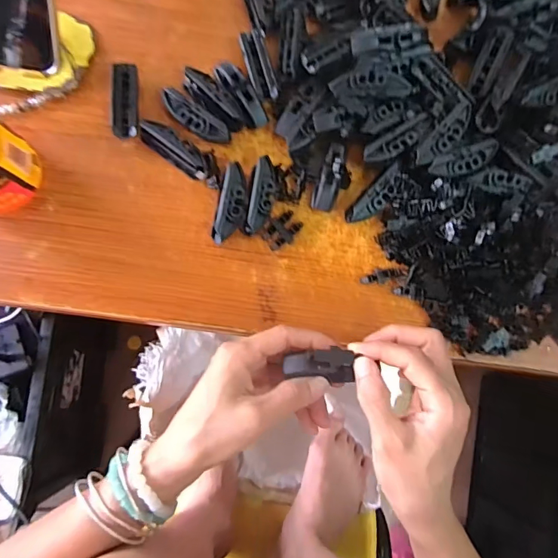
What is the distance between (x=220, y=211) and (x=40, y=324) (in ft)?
1.38

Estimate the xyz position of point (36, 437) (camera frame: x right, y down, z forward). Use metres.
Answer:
(-0.338, 0.220, 0.608)

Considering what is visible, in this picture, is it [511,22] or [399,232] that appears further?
[511,22]

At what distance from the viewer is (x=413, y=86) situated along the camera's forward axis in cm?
39.0

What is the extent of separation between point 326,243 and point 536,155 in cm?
19.5

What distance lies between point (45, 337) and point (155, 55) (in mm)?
428

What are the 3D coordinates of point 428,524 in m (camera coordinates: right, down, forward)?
(0.091, 0.149, 0.264)

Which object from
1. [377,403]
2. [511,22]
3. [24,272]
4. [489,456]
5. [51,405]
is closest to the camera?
[377,403]

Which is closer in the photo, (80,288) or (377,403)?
(377,403)

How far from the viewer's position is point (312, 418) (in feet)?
1.00

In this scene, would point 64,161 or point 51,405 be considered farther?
point 51,405

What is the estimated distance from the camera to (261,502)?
0.52 meters

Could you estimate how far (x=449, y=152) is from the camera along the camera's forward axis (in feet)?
1.22

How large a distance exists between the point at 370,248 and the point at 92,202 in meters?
0.24

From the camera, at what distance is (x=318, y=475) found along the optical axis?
499mm

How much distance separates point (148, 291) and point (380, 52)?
0.29 metres

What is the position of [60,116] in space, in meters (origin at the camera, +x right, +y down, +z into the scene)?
(-0.196, -0.145, 0.391)

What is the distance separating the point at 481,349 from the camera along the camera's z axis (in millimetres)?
363

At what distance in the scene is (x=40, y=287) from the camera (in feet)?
1.18

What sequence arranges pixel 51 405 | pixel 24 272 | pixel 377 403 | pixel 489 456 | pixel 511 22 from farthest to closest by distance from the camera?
pixel 489 456, pixel 51 405, pixel 511 22, pixel 24 272, pixel 377 403

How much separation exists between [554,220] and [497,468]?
2.299 ft

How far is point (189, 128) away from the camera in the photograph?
15.07 inches

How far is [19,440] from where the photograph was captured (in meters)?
0.60
